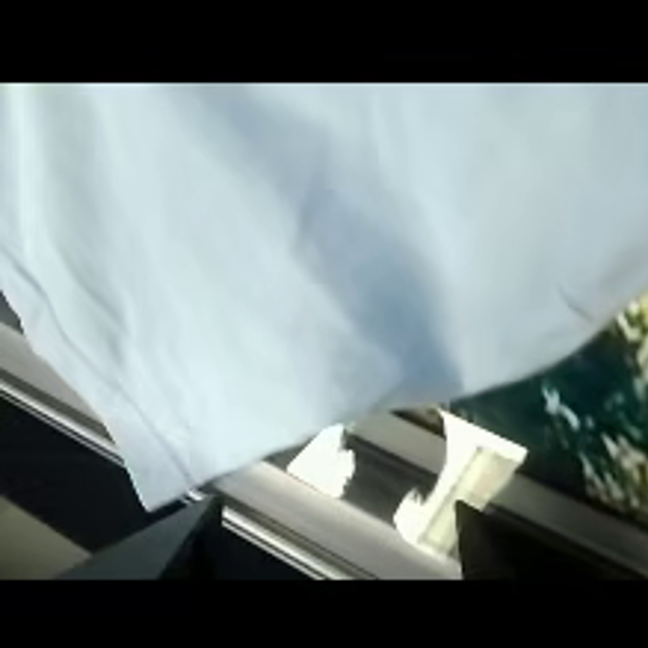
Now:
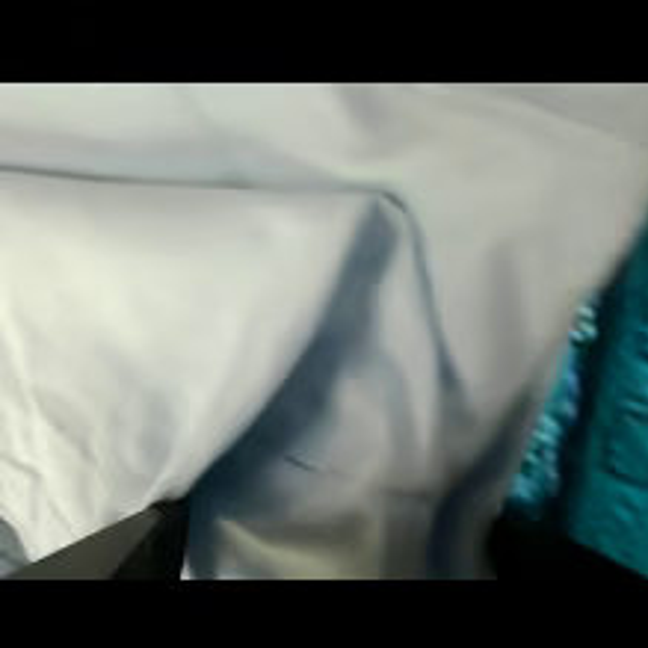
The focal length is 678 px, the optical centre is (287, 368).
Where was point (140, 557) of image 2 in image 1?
on the gripper
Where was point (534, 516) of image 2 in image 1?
on the gripper
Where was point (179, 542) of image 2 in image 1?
on the gripper
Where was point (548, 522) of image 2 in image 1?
on the gripper
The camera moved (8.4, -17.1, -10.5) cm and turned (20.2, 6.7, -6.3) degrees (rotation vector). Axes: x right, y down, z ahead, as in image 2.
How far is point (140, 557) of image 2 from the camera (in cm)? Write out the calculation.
Same point in image 1: it moves with the camera, so can't triangulate
Depth ≈ 13.7 cm
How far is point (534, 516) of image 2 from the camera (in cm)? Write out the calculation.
Same point in image 1: it moves with the camera, so can't triangulate
Depth ≈ 13.8 cm
